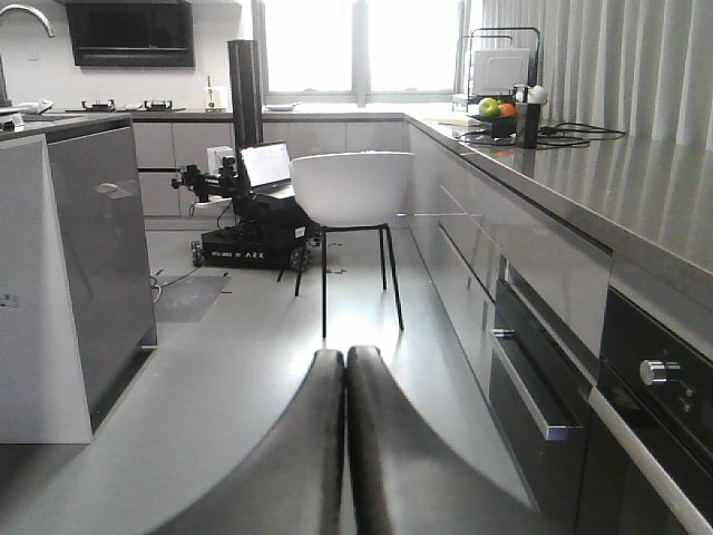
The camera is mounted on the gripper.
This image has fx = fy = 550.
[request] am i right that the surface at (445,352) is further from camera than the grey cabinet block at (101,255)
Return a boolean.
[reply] True
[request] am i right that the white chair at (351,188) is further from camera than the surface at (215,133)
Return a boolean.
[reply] False
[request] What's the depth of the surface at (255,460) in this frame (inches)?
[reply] About 3.0 inches.
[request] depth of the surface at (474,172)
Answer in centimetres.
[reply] About 173.7 centimetres.
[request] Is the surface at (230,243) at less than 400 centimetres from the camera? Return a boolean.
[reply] True
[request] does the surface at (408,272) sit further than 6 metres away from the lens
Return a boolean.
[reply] False
